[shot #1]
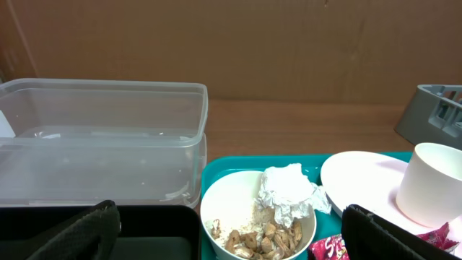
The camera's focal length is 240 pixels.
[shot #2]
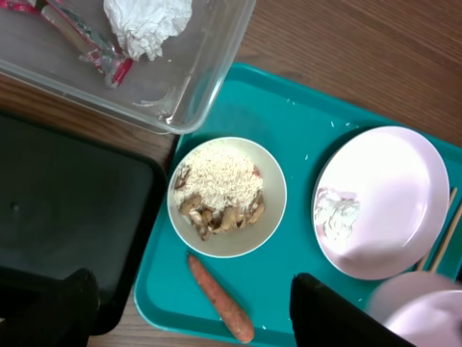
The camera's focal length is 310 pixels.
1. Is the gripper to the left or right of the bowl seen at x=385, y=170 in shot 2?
left
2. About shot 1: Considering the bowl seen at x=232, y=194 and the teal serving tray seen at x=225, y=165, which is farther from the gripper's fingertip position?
teal serving tray
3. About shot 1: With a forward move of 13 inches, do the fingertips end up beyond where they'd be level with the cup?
Yes
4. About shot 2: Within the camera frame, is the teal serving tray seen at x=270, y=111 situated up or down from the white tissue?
down
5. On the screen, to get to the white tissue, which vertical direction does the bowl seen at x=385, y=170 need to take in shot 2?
up
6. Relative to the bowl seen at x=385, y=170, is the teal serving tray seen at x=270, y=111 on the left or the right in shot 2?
left
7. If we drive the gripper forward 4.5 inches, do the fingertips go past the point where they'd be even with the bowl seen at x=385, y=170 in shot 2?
No
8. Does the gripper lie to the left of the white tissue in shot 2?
No
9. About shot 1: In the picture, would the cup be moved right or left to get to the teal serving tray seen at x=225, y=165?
left
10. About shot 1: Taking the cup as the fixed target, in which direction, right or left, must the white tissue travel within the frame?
right
